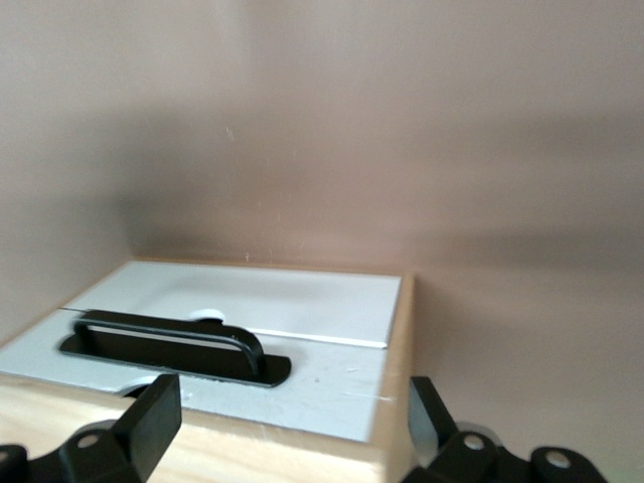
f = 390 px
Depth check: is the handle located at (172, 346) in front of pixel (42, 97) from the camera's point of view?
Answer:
yes
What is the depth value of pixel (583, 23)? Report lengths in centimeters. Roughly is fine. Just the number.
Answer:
26
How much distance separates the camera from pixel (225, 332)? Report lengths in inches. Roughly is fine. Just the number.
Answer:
11
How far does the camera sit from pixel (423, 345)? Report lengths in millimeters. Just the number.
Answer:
417
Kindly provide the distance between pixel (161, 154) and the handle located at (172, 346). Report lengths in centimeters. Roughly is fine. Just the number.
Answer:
21
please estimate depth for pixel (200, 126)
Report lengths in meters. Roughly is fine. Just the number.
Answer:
0.38
